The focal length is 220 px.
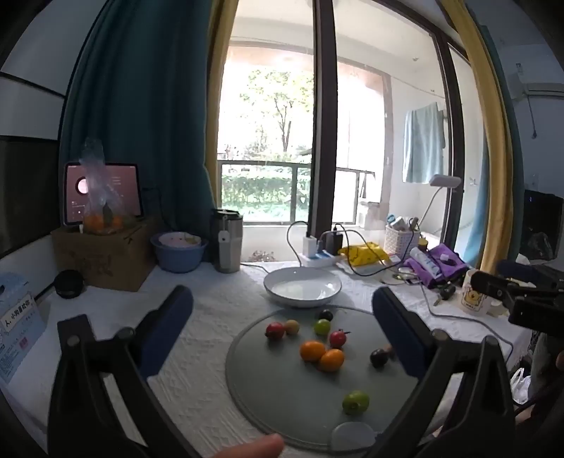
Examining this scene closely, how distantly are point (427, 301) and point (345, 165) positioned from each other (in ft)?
6.906

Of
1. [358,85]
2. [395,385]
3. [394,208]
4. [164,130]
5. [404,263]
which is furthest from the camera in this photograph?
[394,208]

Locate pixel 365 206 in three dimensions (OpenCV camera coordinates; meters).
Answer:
(0.949, -0.227, 2.266)

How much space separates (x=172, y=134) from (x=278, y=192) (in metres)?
1.712

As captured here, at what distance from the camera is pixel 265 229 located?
2.142 metres

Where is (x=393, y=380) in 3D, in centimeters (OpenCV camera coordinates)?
(16.0, 21.8, 21.7)

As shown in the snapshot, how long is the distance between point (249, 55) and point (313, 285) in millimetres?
1911

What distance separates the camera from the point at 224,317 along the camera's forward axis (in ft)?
1.228

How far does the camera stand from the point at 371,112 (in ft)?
6.590

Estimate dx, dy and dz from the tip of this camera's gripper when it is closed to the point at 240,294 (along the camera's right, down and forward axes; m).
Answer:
(-0.091, 0.117, 0.336)

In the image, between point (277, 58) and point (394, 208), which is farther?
point (394, 208)

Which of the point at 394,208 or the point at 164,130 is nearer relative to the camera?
the point at 164,130

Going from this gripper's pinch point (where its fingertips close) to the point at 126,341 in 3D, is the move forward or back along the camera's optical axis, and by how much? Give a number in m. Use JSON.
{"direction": "back", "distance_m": 0.071}

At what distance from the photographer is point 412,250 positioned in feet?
1.821

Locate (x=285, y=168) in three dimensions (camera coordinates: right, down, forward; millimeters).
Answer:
(54, -594, 2141)

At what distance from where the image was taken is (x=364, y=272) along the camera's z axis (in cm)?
57.7

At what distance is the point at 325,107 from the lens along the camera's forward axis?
0.648 meters

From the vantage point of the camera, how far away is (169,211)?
62.2 cm

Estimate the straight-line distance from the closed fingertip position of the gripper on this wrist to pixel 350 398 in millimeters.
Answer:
186

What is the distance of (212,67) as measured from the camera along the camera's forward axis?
1.421ft

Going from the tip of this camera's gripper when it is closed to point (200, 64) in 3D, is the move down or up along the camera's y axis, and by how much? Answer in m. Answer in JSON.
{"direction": "up", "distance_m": 0.449}

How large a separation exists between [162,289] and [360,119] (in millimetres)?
2392

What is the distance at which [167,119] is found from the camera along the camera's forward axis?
48.5 centimetres

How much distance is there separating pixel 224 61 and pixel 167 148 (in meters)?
0.296

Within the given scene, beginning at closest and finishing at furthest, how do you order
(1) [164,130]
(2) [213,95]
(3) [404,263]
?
(2) [213,95]
(1) [164,130]
(3) [404,263]

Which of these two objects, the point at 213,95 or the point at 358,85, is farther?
the point at 358,85

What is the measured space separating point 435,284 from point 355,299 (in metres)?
0.248
